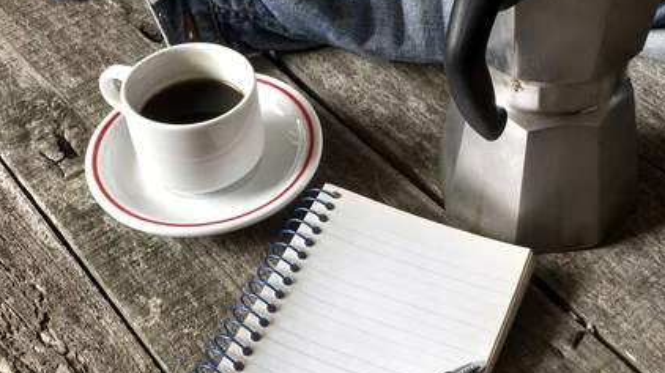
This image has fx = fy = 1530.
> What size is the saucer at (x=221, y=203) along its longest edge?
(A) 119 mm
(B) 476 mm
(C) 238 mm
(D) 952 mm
A
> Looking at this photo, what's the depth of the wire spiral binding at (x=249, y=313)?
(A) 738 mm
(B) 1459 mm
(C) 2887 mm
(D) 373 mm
A
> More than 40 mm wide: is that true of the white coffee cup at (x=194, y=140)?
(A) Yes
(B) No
A
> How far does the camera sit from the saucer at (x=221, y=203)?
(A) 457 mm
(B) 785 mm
B
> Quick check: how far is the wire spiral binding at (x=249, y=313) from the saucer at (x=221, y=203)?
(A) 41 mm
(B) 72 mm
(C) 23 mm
B
